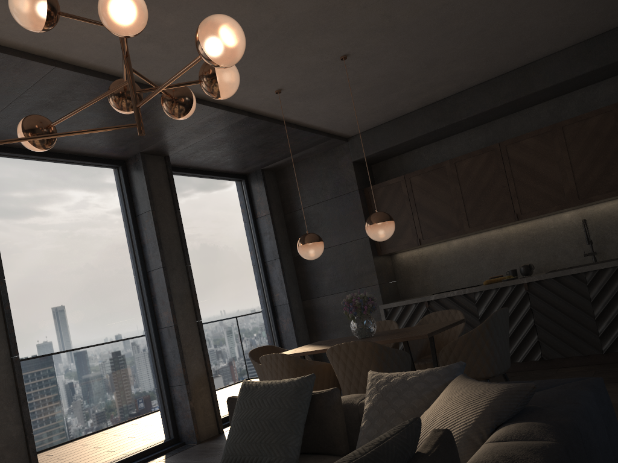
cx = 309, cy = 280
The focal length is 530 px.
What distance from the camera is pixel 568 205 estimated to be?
537cm

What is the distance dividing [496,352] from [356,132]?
3.70m

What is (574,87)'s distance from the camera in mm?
5436

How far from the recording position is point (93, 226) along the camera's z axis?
517 cm

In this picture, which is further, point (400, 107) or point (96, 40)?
point (400, 107)

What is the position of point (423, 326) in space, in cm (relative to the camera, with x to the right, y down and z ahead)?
(94, 38, 435)

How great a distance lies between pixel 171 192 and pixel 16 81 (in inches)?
86.5

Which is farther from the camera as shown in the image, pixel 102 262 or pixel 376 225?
pixel 102 262

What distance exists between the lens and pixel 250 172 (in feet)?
23.2

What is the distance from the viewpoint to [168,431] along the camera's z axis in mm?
5405

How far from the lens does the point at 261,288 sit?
699 centimetres

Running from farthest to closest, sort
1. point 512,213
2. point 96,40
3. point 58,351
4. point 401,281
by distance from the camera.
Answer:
point 401,281, point 512,213, point 58,351, point 96,40

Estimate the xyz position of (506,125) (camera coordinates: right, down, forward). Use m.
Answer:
(2.21, -1.74, 5.98)

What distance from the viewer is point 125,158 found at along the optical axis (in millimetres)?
5519

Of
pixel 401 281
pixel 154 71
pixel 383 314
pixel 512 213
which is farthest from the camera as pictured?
pixel 401 281

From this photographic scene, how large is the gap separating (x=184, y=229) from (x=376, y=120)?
2.54m

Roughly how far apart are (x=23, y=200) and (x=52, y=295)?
87 cm

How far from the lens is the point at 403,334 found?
4.03m

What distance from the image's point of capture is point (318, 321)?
7068 mm

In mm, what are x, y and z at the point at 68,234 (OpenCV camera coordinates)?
(-2231, -423, 4944)

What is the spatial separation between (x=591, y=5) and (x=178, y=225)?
14.0 feet

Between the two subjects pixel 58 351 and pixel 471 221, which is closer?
pixel 58 351

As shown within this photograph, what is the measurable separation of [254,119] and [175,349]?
241 centimetres
